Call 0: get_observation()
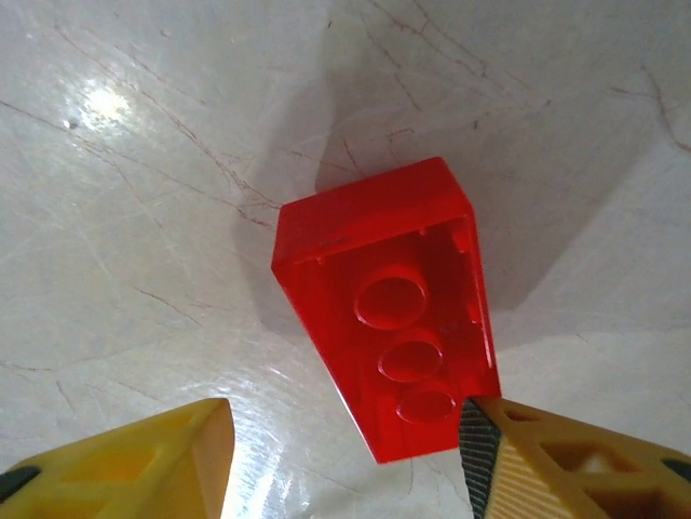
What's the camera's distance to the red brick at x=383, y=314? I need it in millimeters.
roughly 75 mm

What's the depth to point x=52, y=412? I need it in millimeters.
roughly 134 mm

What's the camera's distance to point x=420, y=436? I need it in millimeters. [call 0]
roughly 96 mm

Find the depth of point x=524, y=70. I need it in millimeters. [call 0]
roughly 72 mm

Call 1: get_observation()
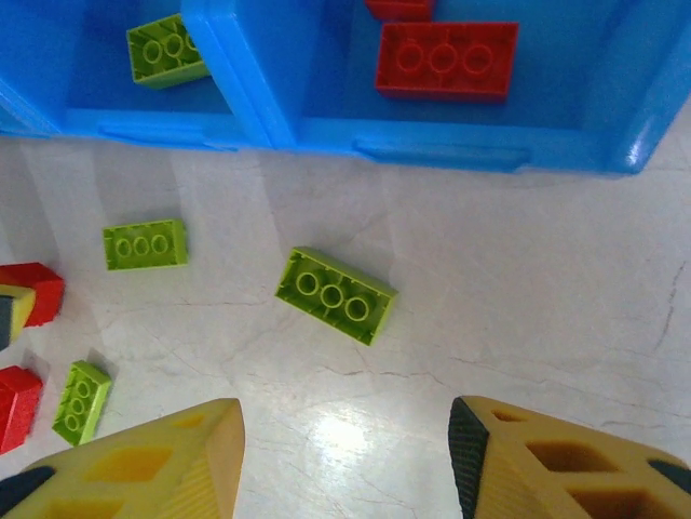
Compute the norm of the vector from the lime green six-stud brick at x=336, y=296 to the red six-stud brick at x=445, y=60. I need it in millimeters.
roughly 135 mm

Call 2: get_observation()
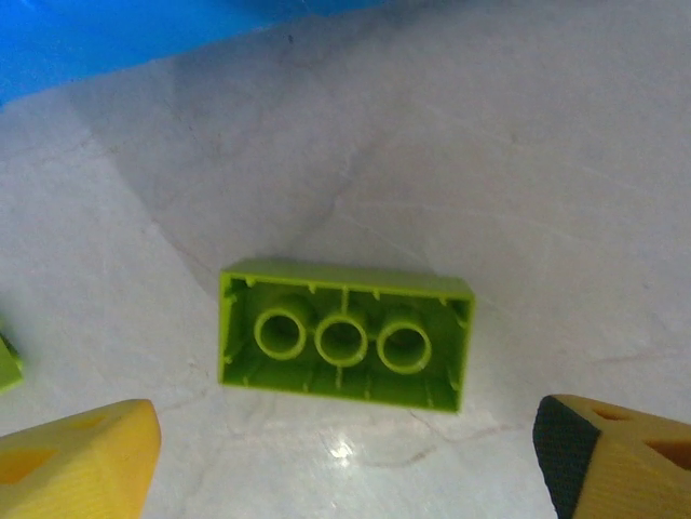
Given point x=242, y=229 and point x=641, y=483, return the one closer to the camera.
point x=641, y=483

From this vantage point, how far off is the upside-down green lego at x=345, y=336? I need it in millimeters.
roughly 114 mm

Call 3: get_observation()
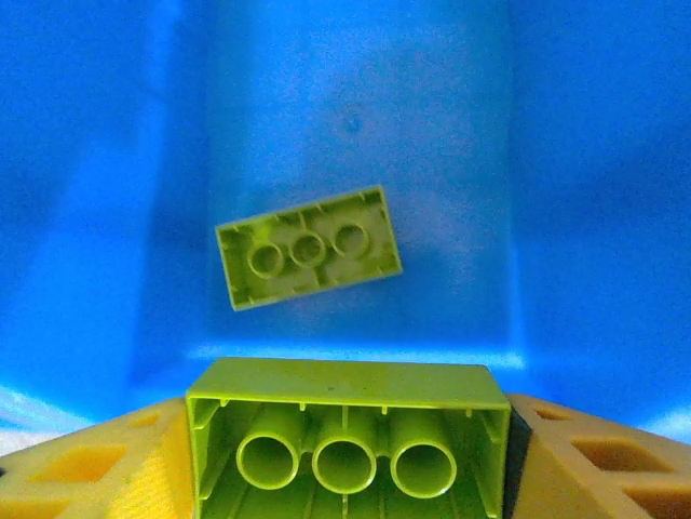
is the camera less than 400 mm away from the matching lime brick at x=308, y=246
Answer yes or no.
yes

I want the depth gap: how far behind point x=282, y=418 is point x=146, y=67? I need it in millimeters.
roughly 60 mm

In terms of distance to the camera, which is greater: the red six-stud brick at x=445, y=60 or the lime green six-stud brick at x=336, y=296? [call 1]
the lime green six-stud brick

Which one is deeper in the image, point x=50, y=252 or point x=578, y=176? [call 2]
point x=50, y=252

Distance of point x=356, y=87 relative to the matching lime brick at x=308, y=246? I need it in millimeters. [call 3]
roughly 73 mm

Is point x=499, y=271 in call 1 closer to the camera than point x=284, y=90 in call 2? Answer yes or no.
no

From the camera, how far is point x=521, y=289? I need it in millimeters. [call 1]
roughly 225 mm

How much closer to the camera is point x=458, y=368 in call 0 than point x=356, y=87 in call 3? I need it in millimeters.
91 mm

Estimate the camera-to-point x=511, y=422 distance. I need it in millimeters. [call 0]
roughly 76 mm

